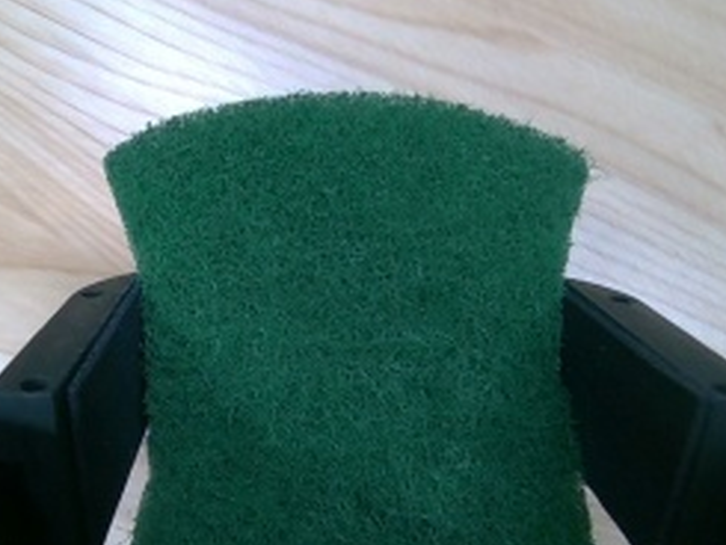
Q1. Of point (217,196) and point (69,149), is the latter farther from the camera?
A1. Yes

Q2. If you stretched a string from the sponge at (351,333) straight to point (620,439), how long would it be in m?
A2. 0.036

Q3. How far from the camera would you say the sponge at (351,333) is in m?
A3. 0.086

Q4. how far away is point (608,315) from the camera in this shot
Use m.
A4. 0.088

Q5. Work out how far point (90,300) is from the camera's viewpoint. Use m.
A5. 0.087

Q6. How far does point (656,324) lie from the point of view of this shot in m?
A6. 0.087

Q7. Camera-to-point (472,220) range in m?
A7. 0.093

